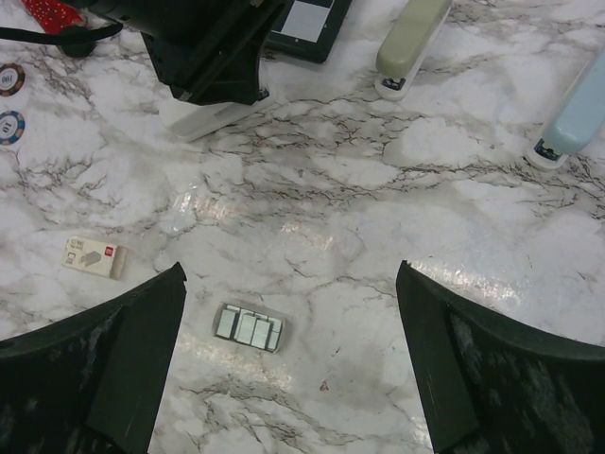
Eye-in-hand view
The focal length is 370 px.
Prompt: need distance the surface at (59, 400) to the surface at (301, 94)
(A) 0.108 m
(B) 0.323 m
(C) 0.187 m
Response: B

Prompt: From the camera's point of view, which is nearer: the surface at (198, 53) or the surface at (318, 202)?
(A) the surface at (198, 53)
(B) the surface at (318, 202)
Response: A

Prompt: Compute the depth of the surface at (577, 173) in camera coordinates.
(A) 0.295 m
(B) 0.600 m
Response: A

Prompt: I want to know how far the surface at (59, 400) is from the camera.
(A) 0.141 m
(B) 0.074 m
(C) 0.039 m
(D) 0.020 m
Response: B

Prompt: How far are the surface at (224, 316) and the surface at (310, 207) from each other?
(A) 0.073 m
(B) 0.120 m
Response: B

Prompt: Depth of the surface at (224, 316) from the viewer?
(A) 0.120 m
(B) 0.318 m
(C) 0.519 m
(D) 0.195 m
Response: B

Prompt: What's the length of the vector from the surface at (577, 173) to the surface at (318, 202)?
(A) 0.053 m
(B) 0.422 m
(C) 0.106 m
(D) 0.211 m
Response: D

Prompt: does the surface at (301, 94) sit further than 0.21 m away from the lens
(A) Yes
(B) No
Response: A

